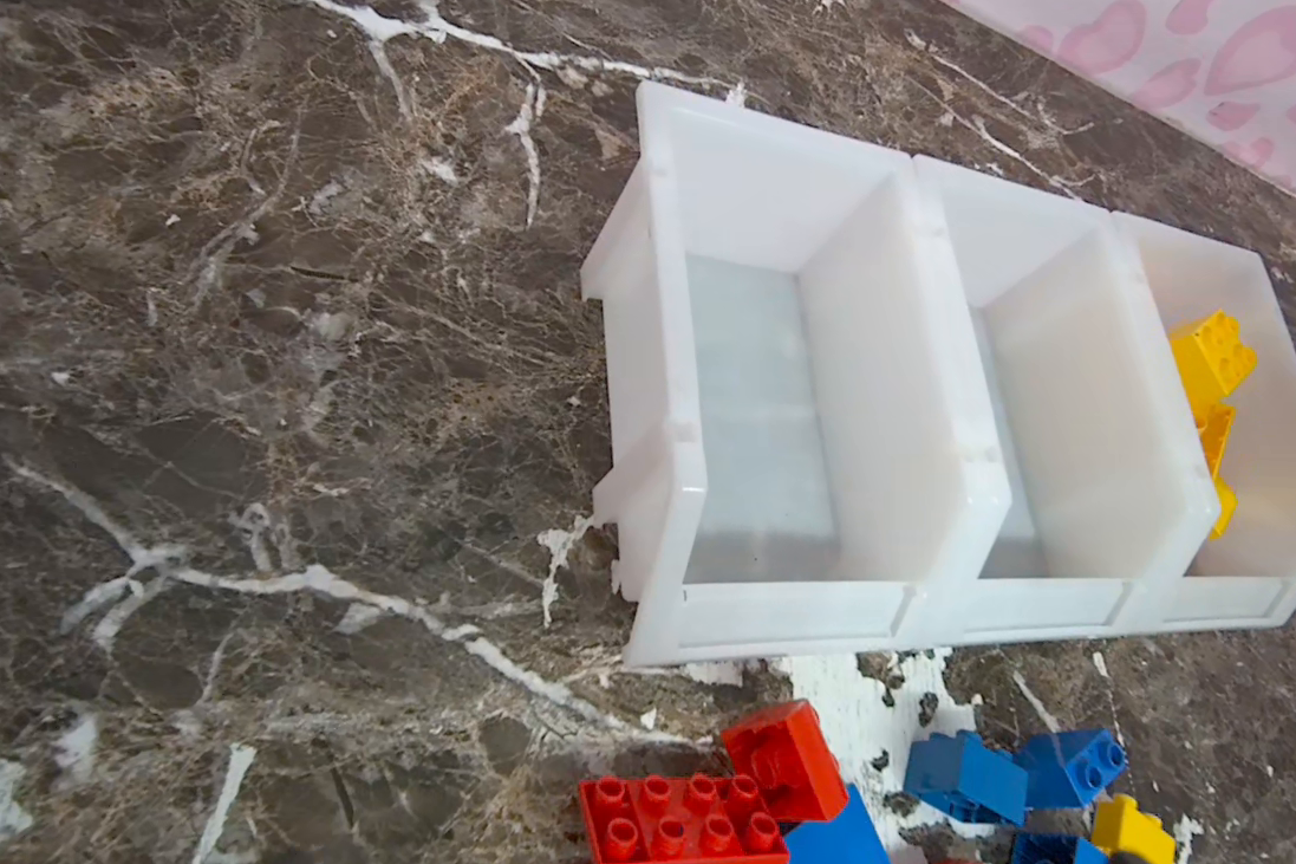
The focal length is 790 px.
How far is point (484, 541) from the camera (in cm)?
27.7
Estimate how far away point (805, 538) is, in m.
0.34
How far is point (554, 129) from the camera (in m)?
0.35
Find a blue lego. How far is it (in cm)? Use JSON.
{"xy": [837, 861], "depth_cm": 27.7}
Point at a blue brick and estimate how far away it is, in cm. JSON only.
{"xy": [1073, 761], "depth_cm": 31.2}
